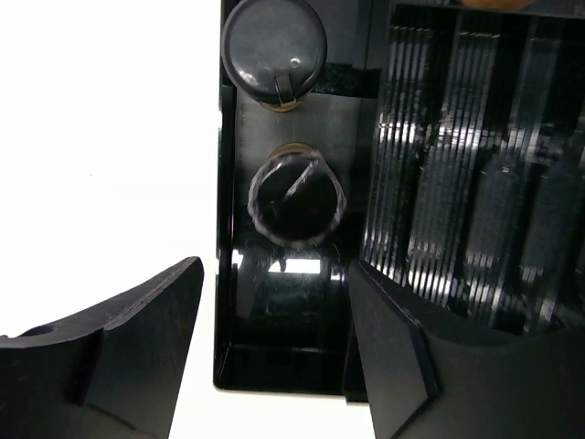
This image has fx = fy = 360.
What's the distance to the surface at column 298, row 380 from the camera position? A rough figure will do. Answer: 26 cm
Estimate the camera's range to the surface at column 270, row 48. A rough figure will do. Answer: 14 cm
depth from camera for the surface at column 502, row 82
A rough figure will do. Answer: 23 cm
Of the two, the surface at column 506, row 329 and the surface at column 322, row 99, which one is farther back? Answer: The surface at column 506, row 329
